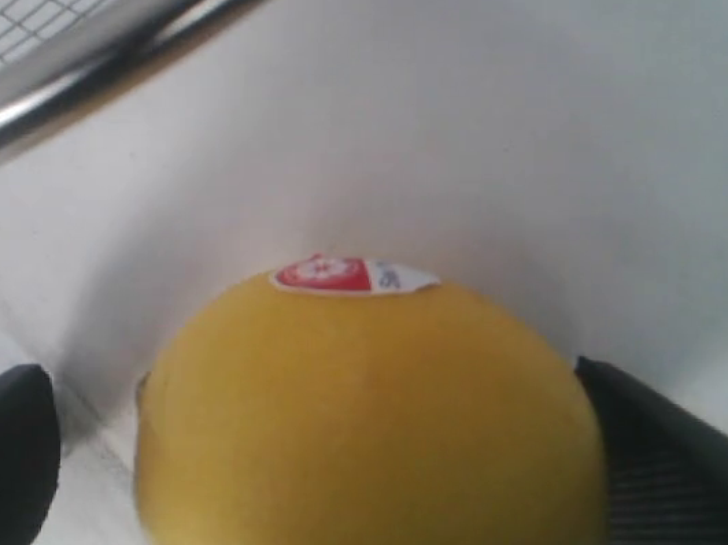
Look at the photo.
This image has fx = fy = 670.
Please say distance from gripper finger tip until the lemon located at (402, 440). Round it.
I estimate 5 centimeters.
